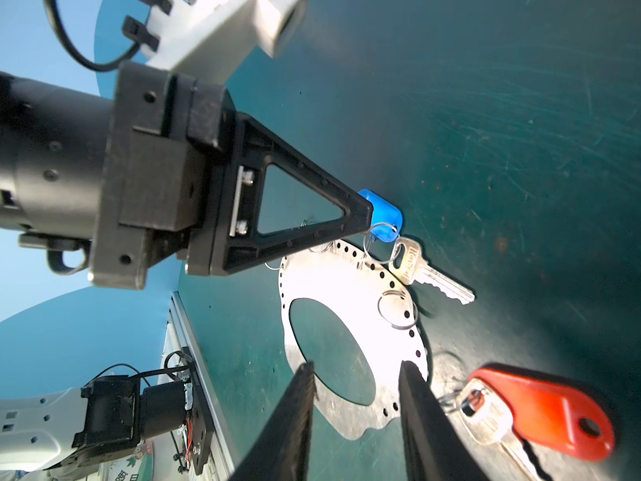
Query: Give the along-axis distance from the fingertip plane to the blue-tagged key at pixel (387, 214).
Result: 8.9 cm or so.
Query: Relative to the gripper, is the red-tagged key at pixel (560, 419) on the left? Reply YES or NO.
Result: NO
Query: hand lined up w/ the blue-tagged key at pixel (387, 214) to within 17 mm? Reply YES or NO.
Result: NO
